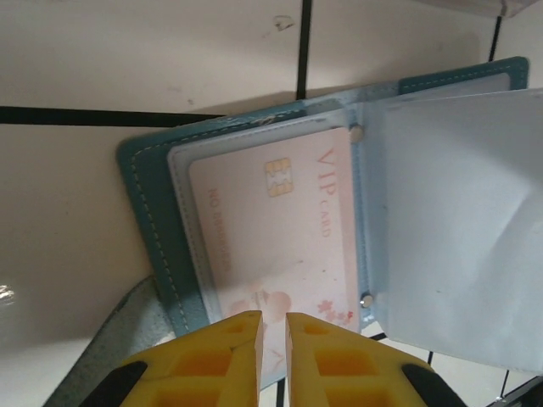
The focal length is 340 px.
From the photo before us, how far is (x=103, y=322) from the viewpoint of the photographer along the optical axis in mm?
99

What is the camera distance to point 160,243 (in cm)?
9.8

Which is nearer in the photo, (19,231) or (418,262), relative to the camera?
(19,231)

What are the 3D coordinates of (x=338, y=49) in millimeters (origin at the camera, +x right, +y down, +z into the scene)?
(23, -52, 112)

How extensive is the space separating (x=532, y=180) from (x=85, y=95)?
0.409ft

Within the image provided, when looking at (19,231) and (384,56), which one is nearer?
(19,231)

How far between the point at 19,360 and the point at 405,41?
16.1 centimetres

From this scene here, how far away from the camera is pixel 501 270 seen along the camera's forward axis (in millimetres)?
107

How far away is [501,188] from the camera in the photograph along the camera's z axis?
0.10 metres

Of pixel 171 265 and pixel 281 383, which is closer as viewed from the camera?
pixel 171 265

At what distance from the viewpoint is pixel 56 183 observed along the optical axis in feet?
0.28

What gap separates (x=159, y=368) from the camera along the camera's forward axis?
2.43 inches

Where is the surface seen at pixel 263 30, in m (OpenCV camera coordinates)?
(-0.002, -0.052, 0.099)

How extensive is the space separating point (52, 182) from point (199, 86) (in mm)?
46

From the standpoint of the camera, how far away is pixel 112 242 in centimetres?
9.4

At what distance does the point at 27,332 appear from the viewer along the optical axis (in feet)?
0.30

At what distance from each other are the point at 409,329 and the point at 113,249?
0.366ft

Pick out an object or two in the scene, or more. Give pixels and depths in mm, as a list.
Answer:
- pale pink credit card (280,229): 110 mm
- pale sleeve (458,229): 110 mm
